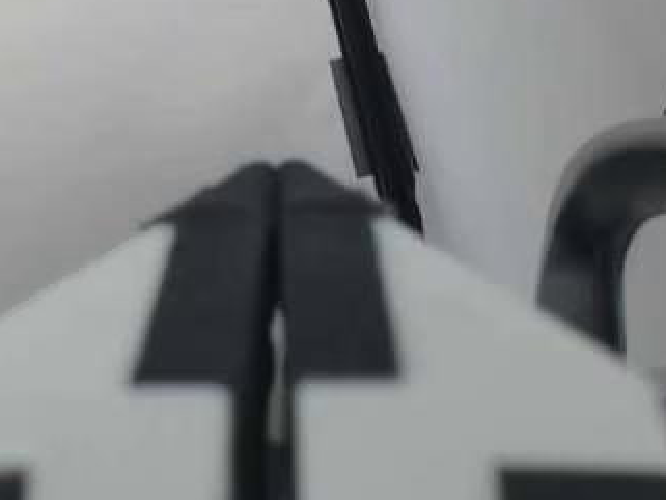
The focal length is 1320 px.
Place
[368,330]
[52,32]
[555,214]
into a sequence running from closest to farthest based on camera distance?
[368,330]
[555,214]
[52,32]

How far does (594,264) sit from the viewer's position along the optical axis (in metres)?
0.330

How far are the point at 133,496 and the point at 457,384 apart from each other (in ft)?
0.064

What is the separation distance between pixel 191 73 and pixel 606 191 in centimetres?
68.7

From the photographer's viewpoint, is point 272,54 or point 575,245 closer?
point 575,245

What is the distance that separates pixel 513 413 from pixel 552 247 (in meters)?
0.267

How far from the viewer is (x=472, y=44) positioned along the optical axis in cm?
78.6

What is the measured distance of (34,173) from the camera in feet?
3.137

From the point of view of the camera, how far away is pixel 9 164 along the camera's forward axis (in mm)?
953

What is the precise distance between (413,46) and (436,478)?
810mm

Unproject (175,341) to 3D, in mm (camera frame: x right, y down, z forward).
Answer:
(-9, 5, 79)

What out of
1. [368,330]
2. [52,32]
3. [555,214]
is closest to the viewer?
[368,330]

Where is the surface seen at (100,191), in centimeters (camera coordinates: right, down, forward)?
(-17.1, -4.3, 96.5)

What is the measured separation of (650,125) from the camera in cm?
29.3

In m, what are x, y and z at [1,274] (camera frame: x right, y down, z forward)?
(-0.243, 0.018, 0.958)

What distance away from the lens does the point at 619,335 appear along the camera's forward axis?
1.105 feet

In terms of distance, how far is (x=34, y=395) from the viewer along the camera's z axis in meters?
0.072

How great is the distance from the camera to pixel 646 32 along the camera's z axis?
62.3 cm

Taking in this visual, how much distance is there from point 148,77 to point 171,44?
3.0cm

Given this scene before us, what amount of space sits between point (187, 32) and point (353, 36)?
12.7 cm

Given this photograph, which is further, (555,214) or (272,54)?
(272,54)

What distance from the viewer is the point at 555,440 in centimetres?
6.8
